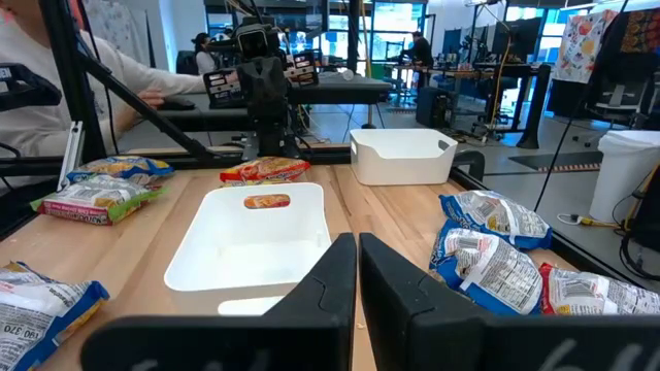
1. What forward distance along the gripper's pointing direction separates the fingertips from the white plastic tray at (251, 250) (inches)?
10.7 inches
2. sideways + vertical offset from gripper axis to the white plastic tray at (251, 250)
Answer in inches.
4.2 inches left and 6.6 inches down
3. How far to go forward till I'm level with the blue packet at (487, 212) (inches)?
12.8 inches
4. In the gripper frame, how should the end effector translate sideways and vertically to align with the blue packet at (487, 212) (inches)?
8.3 inches right and 5.5 inches down
